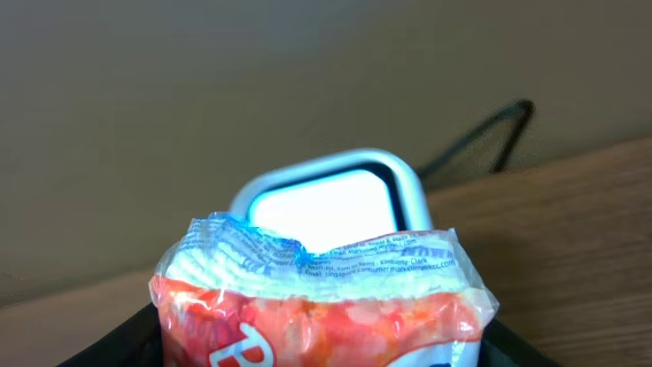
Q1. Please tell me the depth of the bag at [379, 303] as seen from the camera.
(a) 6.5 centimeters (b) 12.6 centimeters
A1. (a) 6.5 centimeters

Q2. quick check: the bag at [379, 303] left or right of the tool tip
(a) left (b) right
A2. (b) right

